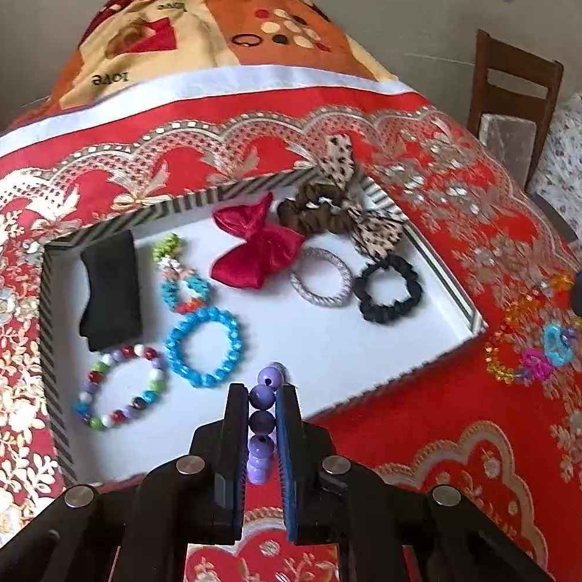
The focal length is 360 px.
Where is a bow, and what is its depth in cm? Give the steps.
Location: (255, 252)
Edge pixels: (210, 271), (274, 223)
Size in the image = sqrt((274 - 210)^2 + (271 - 223)^2) = 80 px
Physical size ≈ 7.0 cm
Distance = focal length * physical size / size in the image = 360 * 7.0 / 80 = 31.5 cm
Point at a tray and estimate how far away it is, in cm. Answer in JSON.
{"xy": [451, 287], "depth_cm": 27.7}
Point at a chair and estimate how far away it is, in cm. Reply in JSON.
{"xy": [515, 100], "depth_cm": 70.6}
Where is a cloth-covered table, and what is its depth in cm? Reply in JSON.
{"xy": [439, 444], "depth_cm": 23.5}
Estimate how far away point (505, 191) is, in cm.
40.1
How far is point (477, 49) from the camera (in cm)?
60.5
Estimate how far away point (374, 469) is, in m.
0.23
